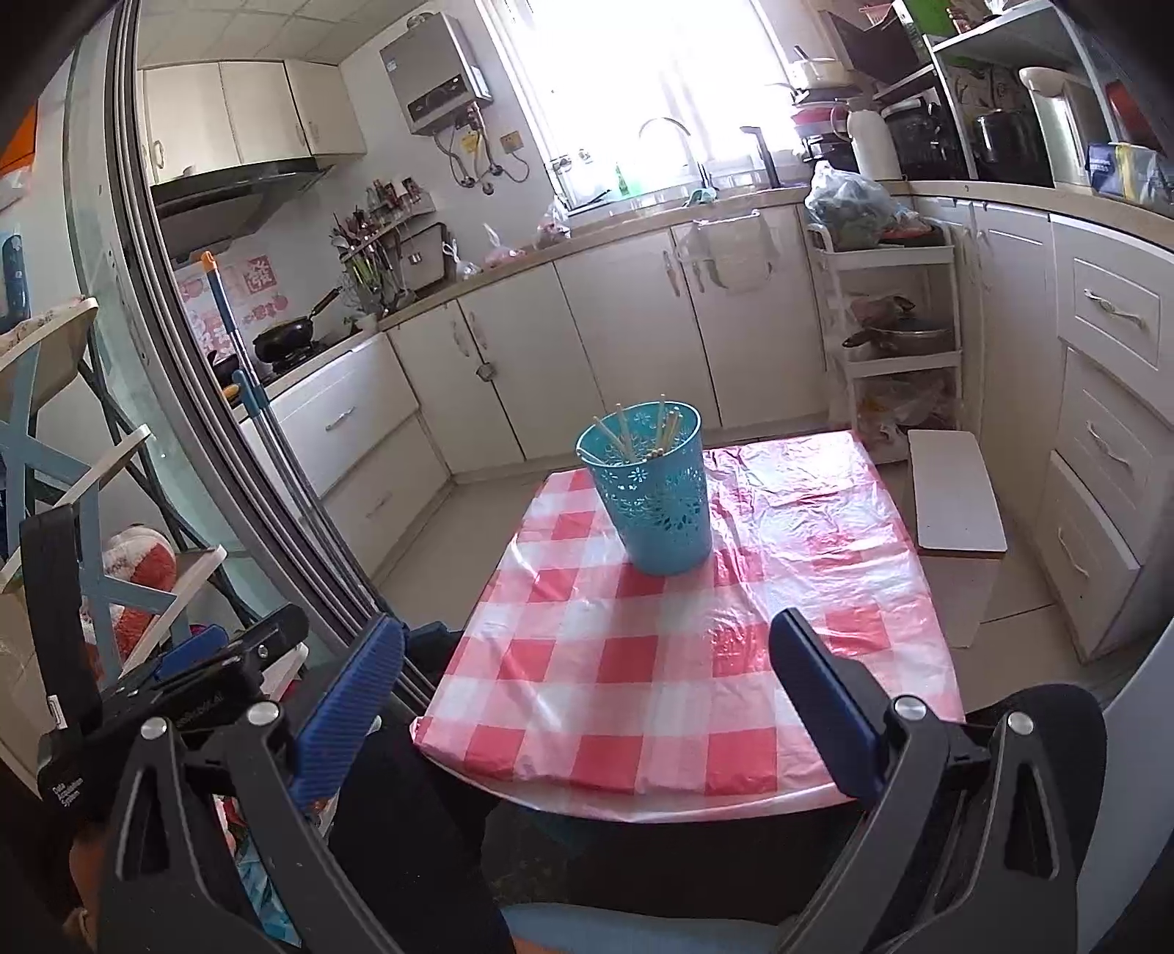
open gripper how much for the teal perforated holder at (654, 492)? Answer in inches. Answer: 4.3 in.
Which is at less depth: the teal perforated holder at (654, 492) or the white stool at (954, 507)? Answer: The teal perforated holder.
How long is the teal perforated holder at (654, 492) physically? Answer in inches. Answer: 7.6 in.
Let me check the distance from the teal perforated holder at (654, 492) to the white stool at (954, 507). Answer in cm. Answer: 58.9 cm.
